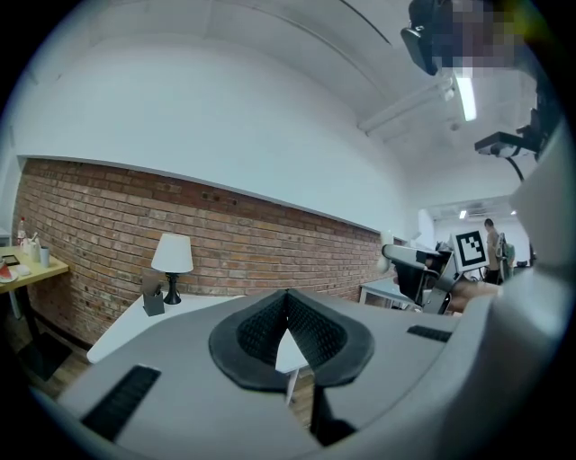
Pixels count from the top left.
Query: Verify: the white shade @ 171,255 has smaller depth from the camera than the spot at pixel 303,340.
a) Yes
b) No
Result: b)
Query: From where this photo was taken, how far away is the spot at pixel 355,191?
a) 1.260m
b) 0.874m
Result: a)
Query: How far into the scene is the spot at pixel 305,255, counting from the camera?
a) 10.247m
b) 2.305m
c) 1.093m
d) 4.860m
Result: c)
